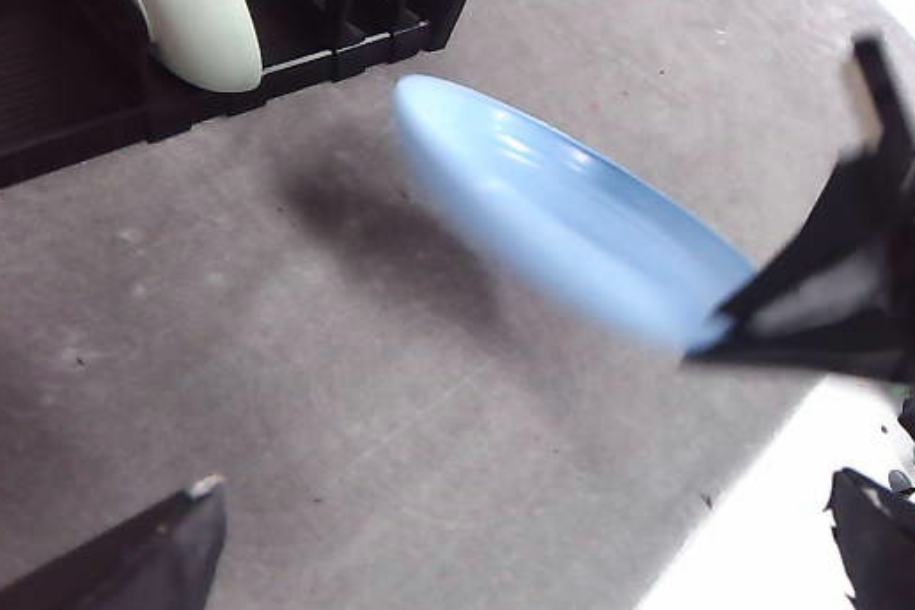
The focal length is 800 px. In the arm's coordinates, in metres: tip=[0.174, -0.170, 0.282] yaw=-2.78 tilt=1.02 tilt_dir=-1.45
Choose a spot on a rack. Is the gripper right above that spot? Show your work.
Rack: pixel (55, 91)
Going straight down, the gripper lands: below the picture
Offset right in the picture: about -0.168 m
Offset up in the picture: about 0.276 m
Picture right, in the arm's axes = (cos(yaw), sin(yaw)) = (cos(-2.78), sin(-2.78)) = (-0.935, -0.354)
Picture up, in the arm's axes = (-sin(yaw), cos(yaw)) = (0.354, -0.935)
Move = offset right * picture right + offset up * picture up = -0.168 * (-0.935, -0.354) + 0.276 * (0.354, -0.935) = (0.255, -0.199) m
Goal = tip + move = (0.174, -0.170) + (0.255, -0.199) = (0.429, -0.369) m
Length of the move = sqrt(0.255^2 + (-0.199)^2) = 0.323 m
Lined up (within 0.02 m)? 0.323 >= 0.02, so no
